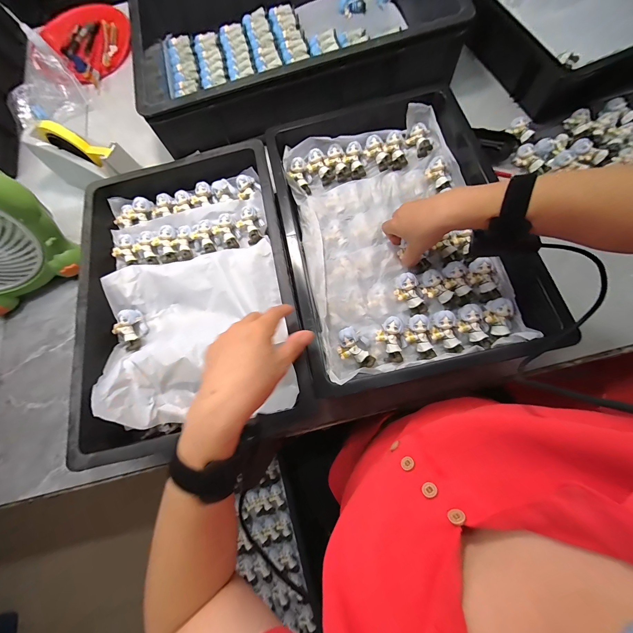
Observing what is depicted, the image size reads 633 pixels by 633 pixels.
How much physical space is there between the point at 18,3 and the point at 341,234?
163.1 cm

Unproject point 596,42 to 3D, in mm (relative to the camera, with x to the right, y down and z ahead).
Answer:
(536, -524, 529)

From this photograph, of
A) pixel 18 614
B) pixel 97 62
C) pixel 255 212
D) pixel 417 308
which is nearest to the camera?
pixel 417 308

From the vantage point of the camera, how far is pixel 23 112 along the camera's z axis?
1.969 ft

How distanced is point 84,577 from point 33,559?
1.093ft

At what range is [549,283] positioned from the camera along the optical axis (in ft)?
1.12

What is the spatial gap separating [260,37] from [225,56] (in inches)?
3.39

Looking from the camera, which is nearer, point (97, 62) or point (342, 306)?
point (342, 306)

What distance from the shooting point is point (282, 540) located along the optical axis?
72.6 centimetres

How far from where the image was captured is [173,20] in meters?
0.65

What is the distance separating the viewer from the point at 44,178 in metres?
0.61

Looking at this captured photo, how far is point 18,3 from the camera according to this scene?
1.02 meters

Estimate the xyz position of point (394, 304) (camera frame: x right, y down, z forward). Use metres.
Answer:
(0.119, -0.019, 0.421)

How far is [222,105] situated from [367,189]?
0.30 metres

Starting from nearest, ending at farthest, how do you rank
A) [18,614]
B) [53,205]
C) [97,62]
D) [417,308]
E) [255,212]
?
[417,308] < [255,212] < [53,205] < [97,62] < [18,614]

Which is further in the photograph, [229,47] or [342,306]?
[229,47]

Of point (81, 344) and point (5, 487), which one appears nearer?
point (81, 344)

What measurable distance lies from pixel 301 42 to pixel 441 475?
31.58 inches

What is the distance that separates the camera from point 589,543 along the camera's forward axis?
0.15 m

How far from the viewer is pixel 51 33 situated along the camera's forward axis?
2.164ft

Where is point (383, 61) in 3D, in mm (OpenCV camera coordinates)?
(117, -444, 481)

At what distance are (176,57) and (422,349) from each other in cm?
80.5

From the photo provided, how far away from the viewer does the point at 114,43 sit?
666 millimetres
